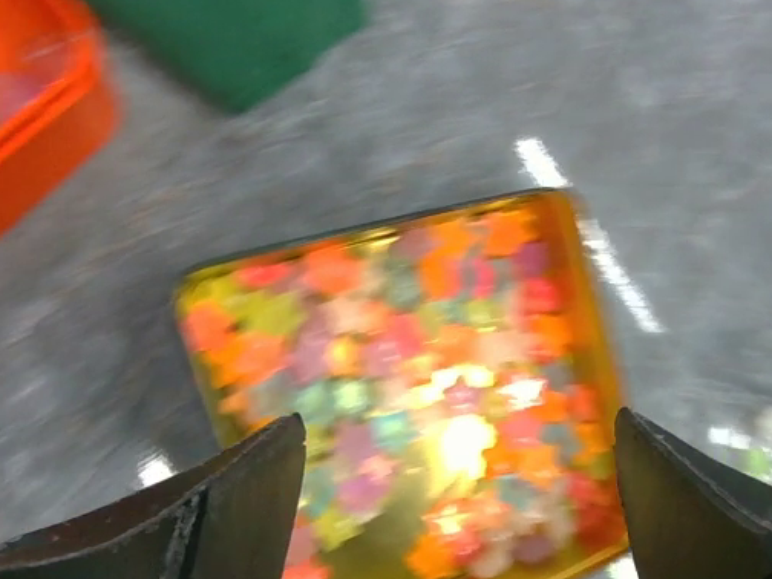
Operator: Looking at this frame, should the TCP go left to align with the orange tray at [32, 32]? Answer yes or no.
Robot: Yes
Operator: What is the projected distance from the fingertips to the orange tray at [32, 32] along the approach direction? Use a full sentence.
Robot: Projected onto the approach axis, the distance from the fingertips to the orange tray at [32, 32] comes to 0.158 m.
